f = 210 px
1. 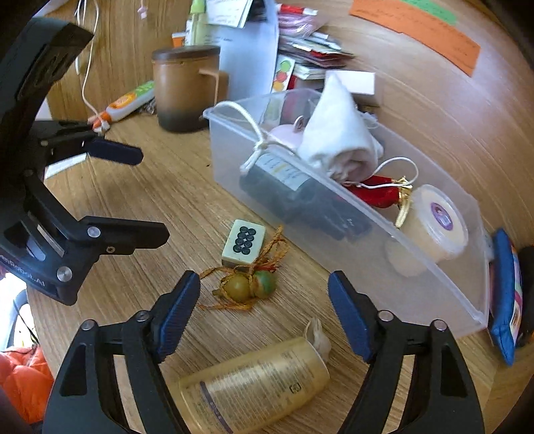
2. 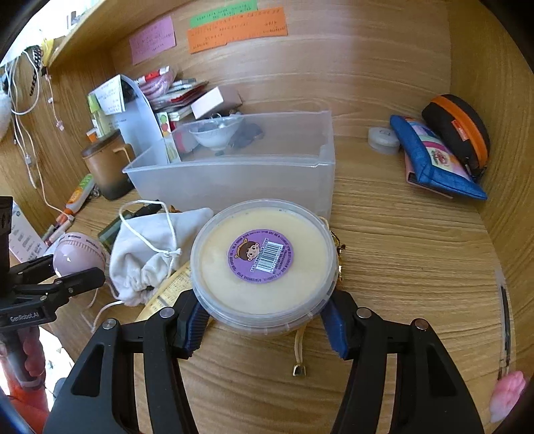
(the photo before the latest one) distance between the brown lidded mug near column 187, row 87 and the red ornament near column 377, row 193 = 0.238 metres
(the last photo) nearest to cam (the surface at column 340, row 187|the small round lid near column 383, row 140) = the surface at column 340, row 187
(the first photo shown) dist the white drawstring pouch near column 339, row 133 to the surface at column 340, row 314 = 0.128 metres
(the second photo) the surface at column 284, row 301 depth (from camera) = 0.077 metres
